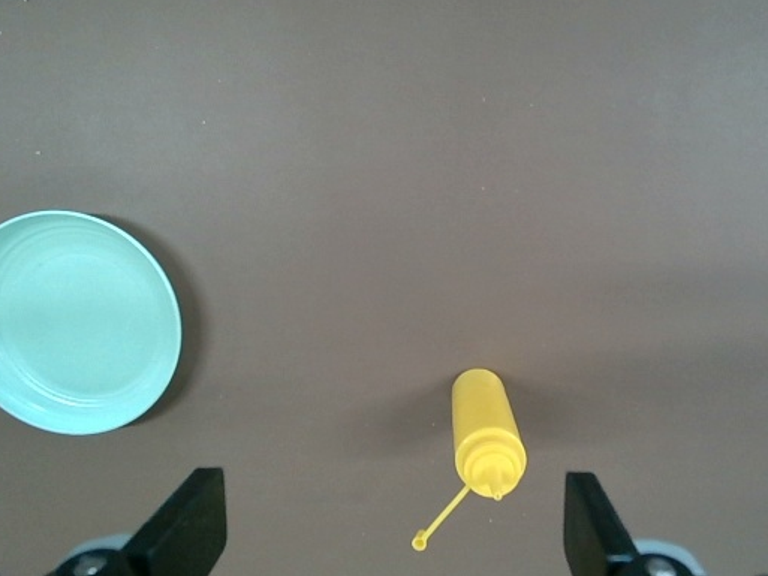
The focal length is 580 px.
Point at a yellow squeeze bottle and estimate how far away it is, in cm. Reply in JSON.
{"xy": [488, 449], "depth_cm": 38.2}
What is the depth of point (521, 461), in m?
0.387
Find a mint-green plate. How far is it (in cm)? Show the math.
Pixel: (66, 308)
Edges: (68, 211), (68, 433)
Size in the image = 433 - 211 = 222 px
True size ~ 19.8 cm
Depth = focal length * true size / size in the image = 580 * 19.8 / 222 = 51.7 cm
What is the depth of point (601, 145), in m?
0.488
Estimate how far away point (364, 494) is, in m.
0.543
